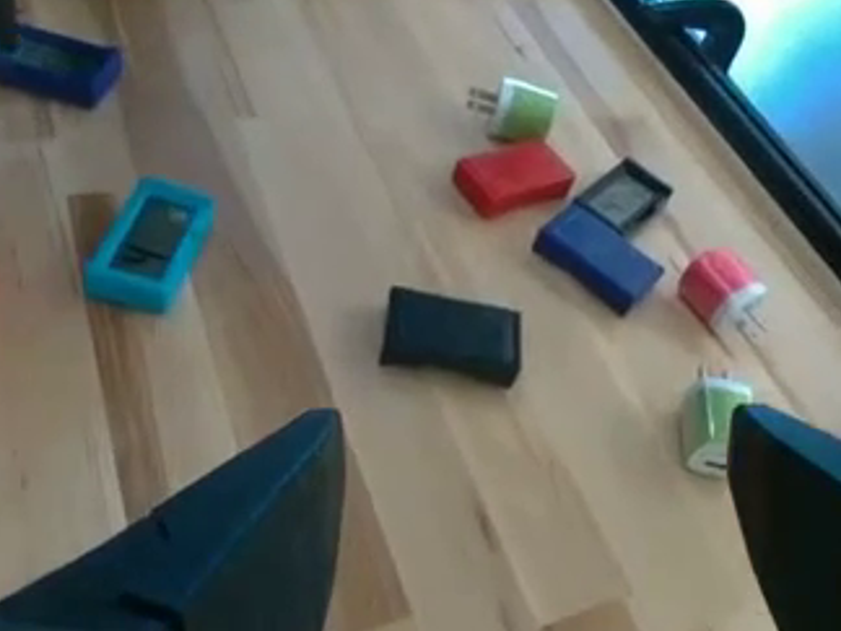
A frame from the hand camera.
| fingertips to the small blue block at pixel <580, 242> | 0.334 metres |
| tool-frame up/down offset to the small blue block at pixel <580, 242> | down 0.074 metres |
